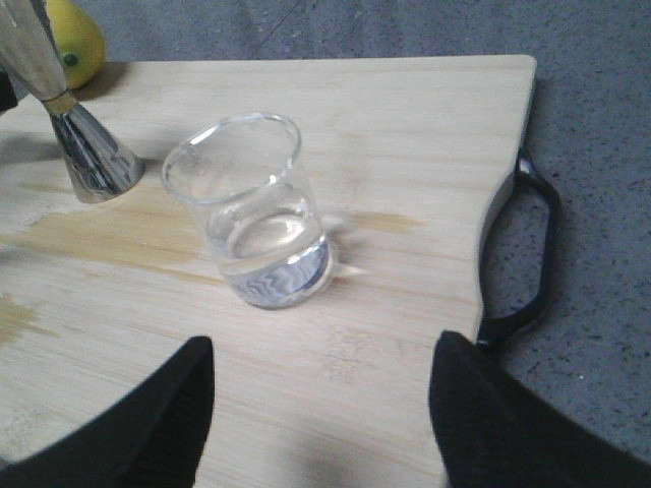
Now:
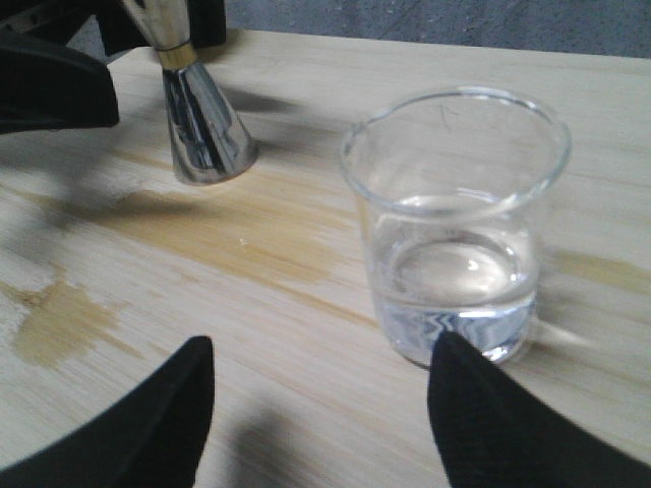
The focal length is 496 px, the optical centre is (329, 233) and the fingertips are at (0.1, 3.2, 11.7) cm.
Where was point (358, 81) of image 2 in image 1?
[226, 99]
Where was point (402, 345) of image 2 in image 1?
[242, 294]
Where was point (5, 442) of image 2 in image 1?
out of view
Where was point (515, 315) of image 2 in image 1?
[311, 257]
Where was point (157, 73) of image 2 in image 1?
[47, 118]
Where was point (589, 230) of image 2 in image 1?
[378, 195]
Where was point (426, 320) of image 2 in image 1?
[254, 273]
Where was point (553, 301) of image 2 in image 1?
[349, 248]
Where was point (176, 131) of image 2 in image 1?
[71, 162]
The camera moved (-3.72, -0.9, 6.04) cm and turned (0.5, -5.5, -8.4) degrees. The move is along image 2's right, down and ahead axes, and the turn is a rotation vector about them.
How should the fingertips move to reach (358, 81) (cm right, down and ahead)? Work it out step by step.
In image 1: (226, 99)
Lens distortion: small
With the camera's turn undone = (226, 99) rotated by (-0.5, 5.5, 8.4) degrees = (295, 95)
Disparity in x = 295 - 358 = -63 px
Pixels from centre = 295 - 329 = -34 px
Depth = (focal length * move right - pixels from centre * move ahead) / disparity = (496 * (-3.72) - (-34) * 6.04) / (-63) = (-1845.12 - (-205.36)) / (-63) = -1639.76 / (-63) = 26.0 cm
Right of the camera = (x - centre x) * depth / focal length = (358 - 329) * 26.0 / 496 = 1.5 cm
Down from the camera = (y - centre y) * depth / focal length = (81 - 233) * 26.0 / 496 = -8.0 cm
From the fingertips = (right, down, depth) - fingertips = (1.5, -8.0, 26.0) - (0.1, 3.2, 11.7) = (1.4, -11.2, 14.3) cm
Between the fingers? no
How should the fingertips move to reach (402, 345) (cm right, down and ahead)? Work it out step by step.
In image 1: (242, 294)
Lens distortion: small
With the camera's turn undone = (242, 294) rotated by (-0.5, 5.5, 8.4) degrees = (282, 288)
Disparity in x = 282 - 402 = -120 px
Pixels from centre = 282 - 329 = -47 px
Depth = (focal length * move right - pixels from centre * move ahead) / disparity = (496 * (-3.72) - (-47) * 6.04) / (-120) = (-1845.12 - (-283.88)) / (-120) = -1561.24 / (-120) = 13.0 cm
Right of the camera = (x - centre x) * depth / focal length = (402 - 329) * 13.0 / 496 = 1.9 cm
Down from the camera = (y - centre y) * depth / focal length = (345 - 233) * 13.0 / 496 = 2.9 cm
From the fingertips = (right, down, depth) - fingertips = (1.9, 2.9, 13.0) - (0.1, 3.2, 11.7) = (1.8, -0.3, 1.3) cm
Between the fingers? maybe
